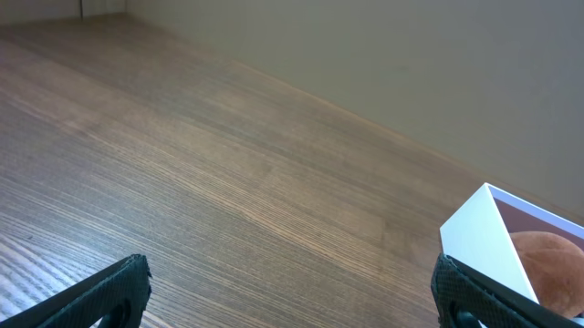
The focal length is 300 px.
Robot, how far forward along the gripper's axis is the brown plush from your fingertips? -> about 163 millimeters
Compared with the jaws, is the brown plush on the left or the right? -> right
